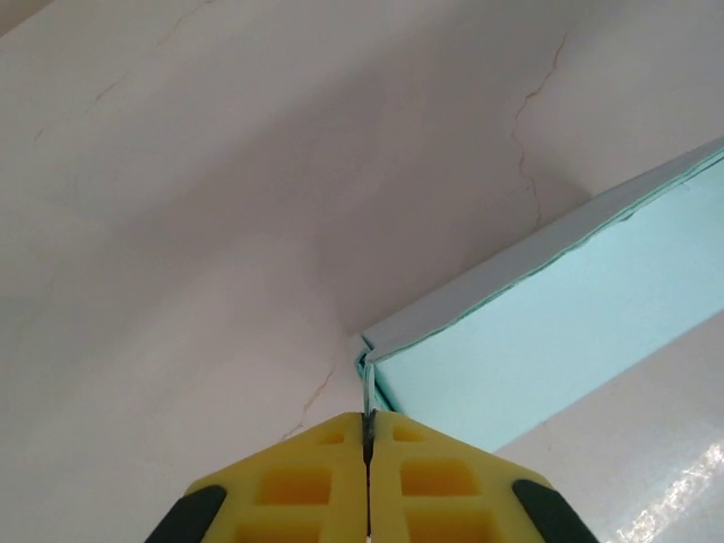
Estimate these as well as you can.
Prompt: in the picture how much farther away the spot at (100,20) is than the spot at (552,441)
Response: About 0.041 m.

